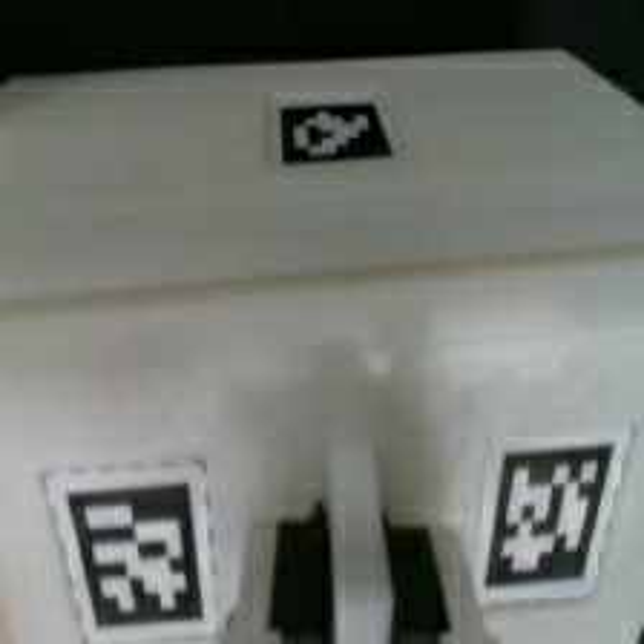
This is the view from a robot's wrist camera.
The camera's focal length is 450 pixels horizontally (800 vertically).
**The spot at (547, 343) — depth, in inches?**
About 3.1 in.

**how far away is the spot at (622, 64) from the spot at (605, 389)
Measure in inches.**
About 3.2 in.

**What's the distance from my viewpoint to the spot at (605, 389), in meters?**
About 0.084 m.

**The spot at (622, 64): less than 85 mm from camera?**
Nope.

